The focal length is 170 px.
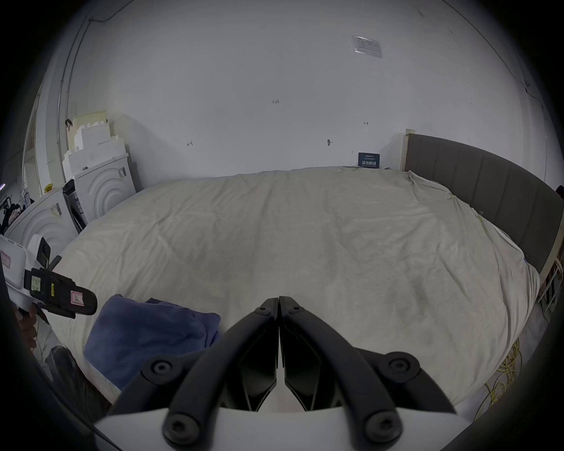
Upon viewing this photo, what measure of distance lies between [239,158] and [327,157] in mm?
603

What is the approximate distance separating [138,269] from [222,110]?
1065 mm

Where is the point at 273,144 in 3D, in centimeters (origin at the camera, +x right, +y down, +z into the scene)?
(-6.1, -54.0, 102.9)

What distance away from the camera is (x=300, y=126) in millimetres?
964

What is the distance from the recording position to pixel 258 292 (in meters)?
0.27

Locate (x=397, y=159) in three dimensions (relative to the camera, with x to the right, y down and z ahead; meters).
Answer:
(0.886, -0.517, 1.032)

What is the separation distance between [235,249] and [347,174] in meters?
0.75

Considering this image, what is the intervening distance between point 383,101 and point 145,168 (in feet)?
6.43

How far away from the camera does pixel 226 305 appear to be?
0.25 m

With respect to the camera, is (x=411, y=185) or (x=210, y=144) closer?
(x=411, y=185)

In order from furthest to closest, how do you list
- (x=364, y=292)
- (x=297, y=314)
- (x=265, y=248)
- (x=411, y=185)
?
(x=411, y=185)
(x=265, y=248)
(x=364, y=292)
(x=297, y=314)

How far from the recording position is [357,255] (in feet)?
1.07

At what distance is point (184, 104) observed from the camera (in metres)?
0.85

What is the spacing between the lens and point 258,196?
622mm

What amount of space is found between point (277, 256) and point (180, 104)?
129.4 centimetres

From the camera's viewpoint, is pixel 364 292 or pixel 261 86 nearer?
pixel 364 292

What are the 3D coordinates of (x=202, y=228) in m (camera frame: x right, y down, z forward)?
(-0.229, 0.008, 0.443)

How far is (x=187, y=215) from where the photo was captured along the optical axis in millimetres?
522

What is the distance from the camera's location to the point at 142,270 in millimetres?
302

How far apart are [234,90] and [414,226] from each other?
1.21 m

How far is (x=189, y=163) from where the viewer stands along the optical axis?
108.5 centimetres

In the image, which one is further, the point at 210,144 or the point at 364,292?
the point at 210,144

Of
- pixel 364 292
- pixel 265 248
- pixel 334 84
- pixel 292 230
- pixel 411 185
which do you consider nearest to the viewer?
pixel 364 292
